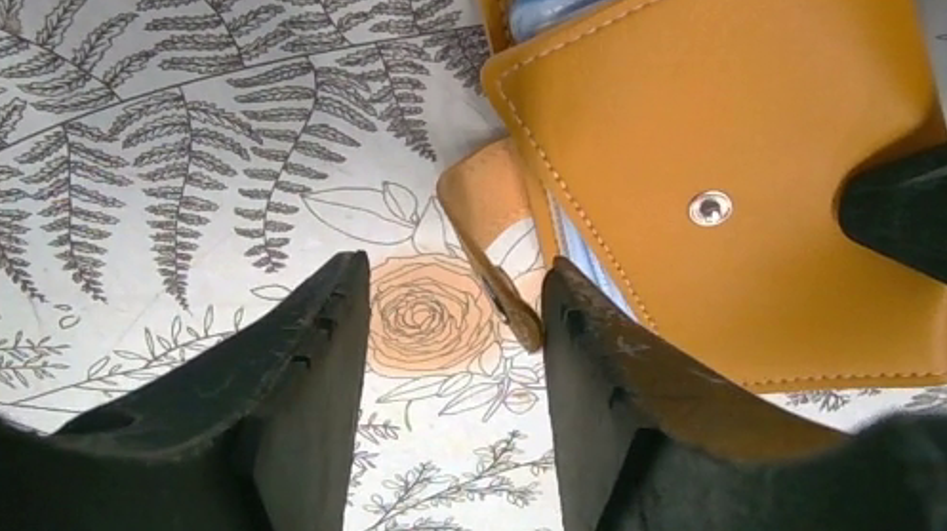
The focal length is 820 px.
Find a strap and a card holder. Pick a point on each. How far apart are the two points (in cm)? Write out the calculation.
Strap: at (479, 185), depth ≈ 17.3 cm
Card holder: at (698, 105), depth ≈ 15.0 cm
Gap across the image ≈ 4.3 cm
Depth gap = 17.3 - 15.0 = 2.3 cm
Straight-line distance = √(gap across the image² + depth gap²) = √(4.3² + 2.3²) = 4.9 cm
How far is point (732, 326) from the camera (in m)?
0.174
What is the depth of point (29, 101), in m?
0.153
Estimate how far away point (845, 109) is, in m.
0.148
